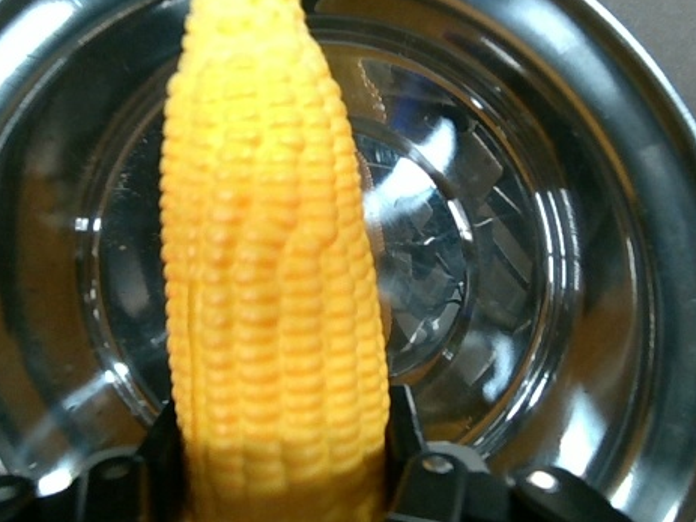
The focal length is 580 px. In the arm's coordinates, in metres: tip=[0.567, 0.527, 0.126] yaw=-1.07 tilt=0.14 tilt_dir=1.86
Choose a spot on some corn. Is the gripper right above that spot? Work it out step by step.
Corn: pixel (275, 241)
Where the gripper would land: (293, 411)
Gap right in the image: about 0.003 m
Gap up in the image: about 0.054 m
Image right, in the arm's axes = (cos(yaw), sin(yaw)) = (cos(-1.07), sin(-1.07)) = (0.480, -0.877)
Image up, in the arm's axes = (-sin(yaw), cos(yaw)) = (0.877, 0.480)
Move = gap right * image right + gap up * image up = 0.003 * (0.480, -0.877) + 0.054 * (0.877, 0.480) = (0.049, 0.023) m
New position = tip + move = (0.567, 0.527) + (0.049, 0.023) = (0.616, 0.550) m
Length of the move = sqrt(0.049^2 + 0.023^2) = 0.054 m
Lined up (within 0.02 m)? 0.054 >= 0.02, so no
